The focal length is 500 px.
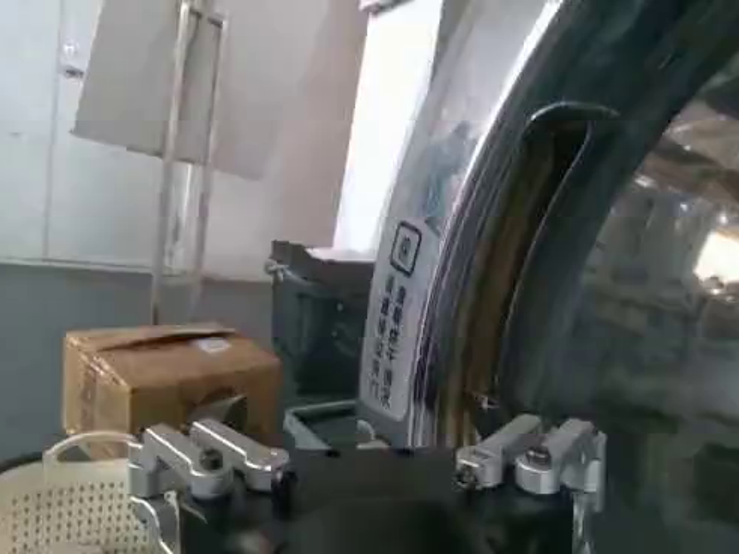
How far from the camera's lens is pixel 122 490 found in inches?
25.34

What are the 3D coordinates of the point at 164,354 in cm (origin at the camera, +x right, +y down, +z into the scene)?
(-41.6, 15.7, 98.1)

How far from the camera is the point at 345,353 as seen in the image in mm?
1533

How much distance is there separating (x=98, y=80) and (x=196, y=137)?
270 mm

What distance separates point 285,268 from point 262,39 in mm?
643

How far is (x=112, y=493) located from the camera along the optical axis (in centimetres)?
63.7

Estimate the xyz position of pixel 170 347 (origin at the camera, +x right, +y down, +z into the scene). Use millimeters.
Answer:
(-421, 148, 1024)

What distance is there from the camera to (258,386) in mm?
1050

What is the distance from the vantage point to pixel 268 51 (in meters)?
1.387

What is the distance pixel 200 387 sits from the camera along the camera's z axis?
0.926 meters

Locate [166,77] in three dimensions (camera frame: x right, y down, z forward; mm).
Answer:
(-514, -503, 1230)

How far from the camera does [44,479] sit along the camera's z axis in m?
0.590

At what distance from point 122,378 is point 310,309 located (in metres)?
0.666

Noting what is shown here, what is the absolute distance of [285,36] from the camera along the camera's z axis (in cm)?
140.6

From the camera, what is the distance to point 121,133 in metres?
1.210
